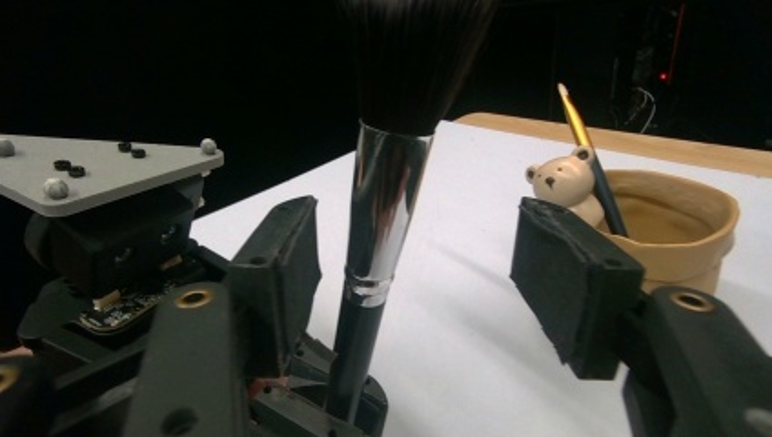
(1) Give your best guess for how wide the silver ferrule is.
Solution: about 0.5 inches
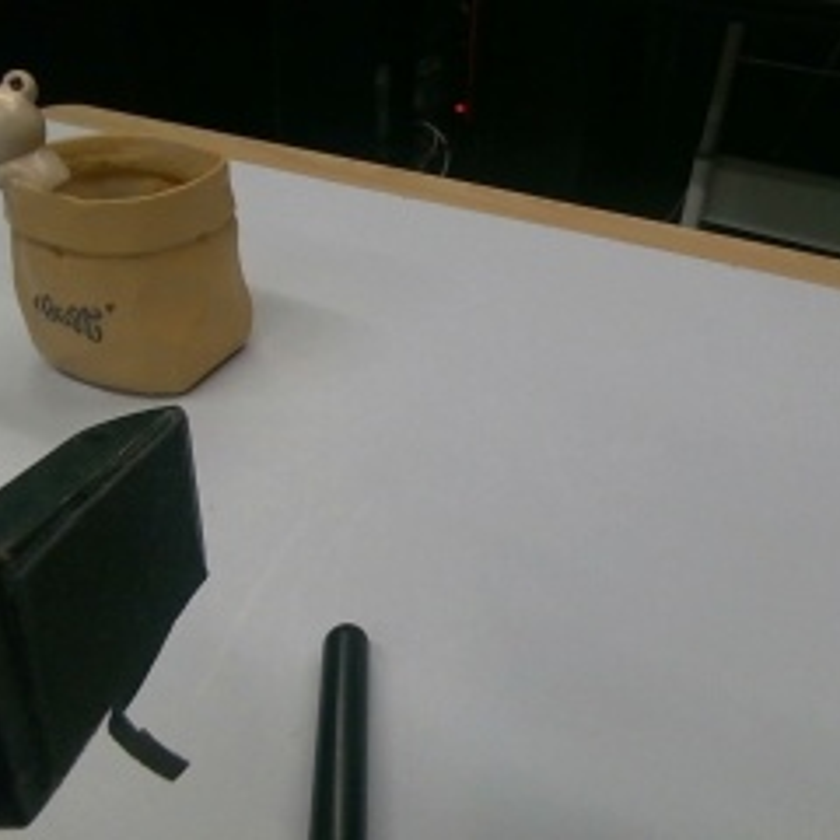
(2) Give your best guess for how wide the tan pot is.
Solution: about 3.1 inches
